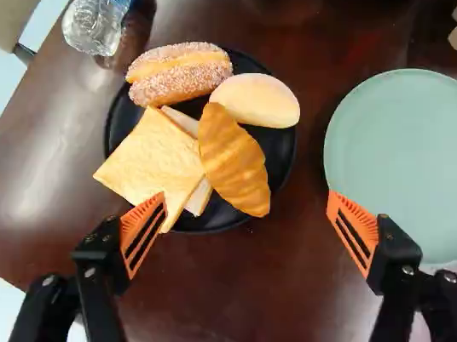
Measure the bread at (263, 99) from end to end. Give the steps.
Physical size ≈ 10.6 cm
Edge pixels: (213, 92), (298, 105)
Size in pixels = √((298 - 213)² + (105 - 92)²) = 86 px
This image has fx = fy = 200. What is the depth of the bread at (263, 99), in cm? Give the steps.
Distance from the camera = focal length · physical size / size in pixels = 200 · 10.6 / 86 = 24.7 cm
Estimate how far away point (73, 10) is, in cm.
25.6
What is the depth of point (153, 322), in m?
0.25
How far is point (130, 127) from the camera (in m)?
0.28
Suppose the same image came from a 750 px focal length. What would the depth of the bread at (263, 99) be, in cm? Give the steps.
Distance from the camera = focal length · physical size / size in pixels = 750 · 10.6 / 86 = 92.4 cm
